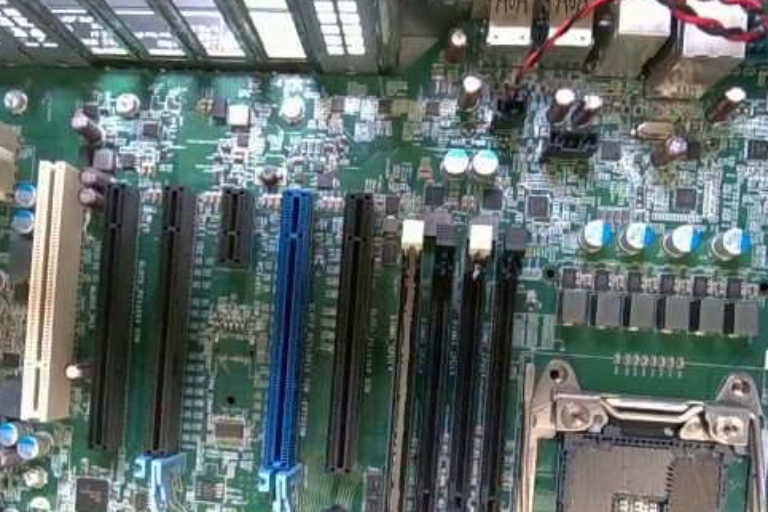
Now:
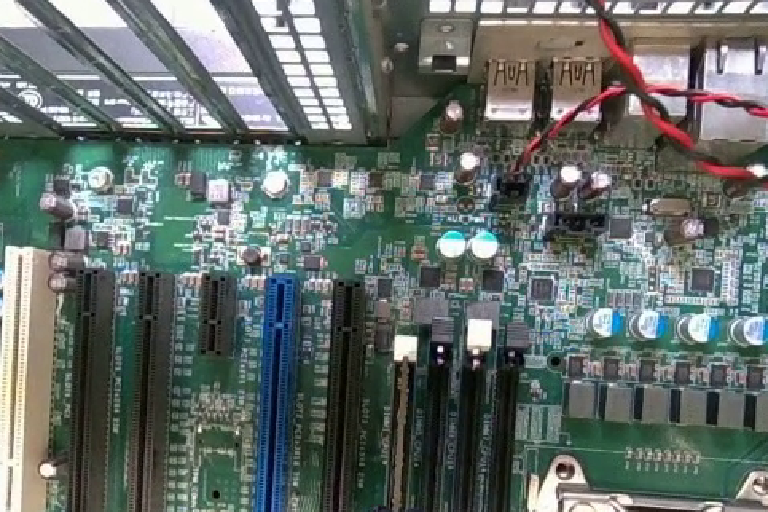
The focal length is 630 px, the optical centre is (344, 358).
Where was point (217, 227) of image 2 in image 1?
[236, 149]
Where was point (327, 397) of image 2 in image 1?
[337, 307]
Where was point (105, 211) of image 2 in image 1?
[132, 134]
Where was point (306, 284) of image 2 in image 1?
[319, 202]
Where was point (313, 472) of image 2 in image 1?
[322, 379]
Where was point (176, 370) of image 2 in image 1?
[195, 283]
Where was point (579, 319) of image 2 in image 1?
[572, 234]
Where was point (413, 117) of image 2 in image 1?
[418, 52]
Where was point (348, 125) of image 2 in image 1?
[362, 48]
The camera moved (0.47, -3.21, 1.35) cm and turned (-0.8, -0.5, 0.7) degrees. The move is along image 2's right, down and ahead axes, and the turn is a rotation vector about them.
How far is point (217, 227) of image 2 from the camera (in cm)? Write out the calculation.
Match in image 1: (236, 149)
Lens distortion: small
With the camera's turn undone = (236, 149) rotated by (0.8, 0.5, -0.7) degrees = (239, 141)
Disparity in y = 141 − 227 = -86 px
Pixels from centre = 141 − 358 = -217 px
Depth = (focal length × move down − pixels from centre × move ahead) ÷ disparity = (630 × (-3.21) − (-217) × 1.35) ÷ (-86) = (-2022.3 − (-292.95)) ÷ (-86) = -1729.35 ÷ (-86) = 20.1 cm
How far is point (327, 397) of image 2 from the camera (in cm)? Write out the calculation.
Match in image 1: (337, 307)
Lens distortion: small
With the camera's turn undone = (337, 307) rotated by (0.8, 0.5, -0.7) degrees = (342, 298)
Disparity in y = 298 − 397 = -99 px
Pixels from centre = 298 − 358 = -60 px
Depth = (focal length × move down − pixels from centre × move ahead) ÷ disparity = (630 × (-3.21) − (-60) × 1.35) ÷ (-99) = (-2022.3 − (-81)) ÷ (-99) = -1941.3 ÷ (-99) = 19.6 cm
